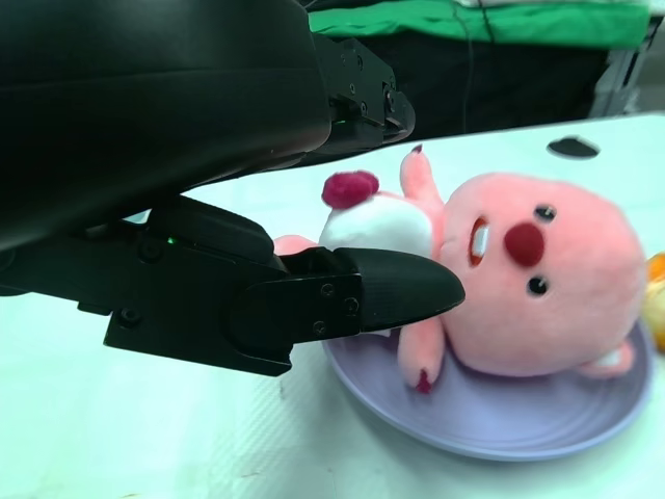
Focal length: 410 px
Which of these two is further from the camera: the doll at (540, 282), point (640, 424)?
point (640, 424)
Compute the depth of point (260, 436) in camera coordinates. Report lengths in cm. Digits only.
24
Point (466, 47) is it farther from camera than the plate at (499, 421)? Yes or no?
Yes
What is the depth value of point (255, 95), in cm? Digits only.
7
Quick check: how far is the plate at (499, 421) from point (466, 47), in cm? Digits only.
74
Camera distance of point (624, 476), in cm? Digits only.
22
